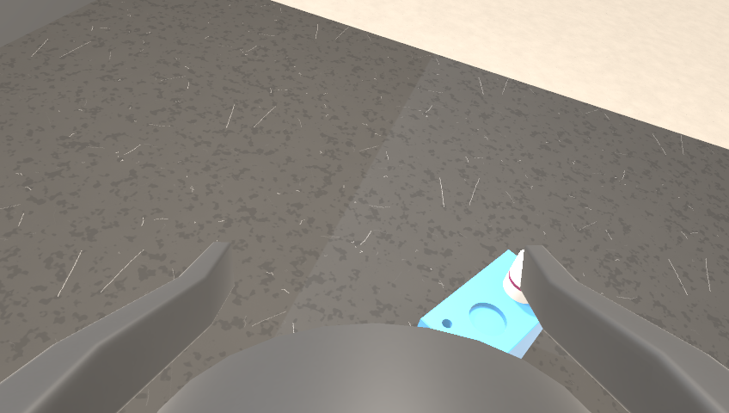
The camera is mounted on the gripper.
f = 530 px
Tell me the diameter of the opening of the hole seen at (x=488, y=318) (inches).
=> 0.8
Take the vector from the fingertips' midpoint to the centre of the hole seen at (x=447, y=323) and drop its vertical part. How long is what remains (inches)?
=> 2.5
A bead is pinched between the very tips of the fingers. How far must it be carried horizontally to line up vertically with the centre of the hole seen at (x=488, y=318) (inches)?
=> 3.3
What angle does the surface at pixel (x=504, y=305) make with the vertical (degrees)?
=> 89
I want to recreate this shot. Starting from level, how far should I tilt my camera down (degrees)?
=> 43
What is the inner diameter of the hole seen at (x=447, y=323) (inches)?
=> 0.2
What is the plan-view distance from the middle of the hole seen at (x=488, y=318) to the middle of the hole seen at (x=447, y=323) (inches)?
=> 0.9
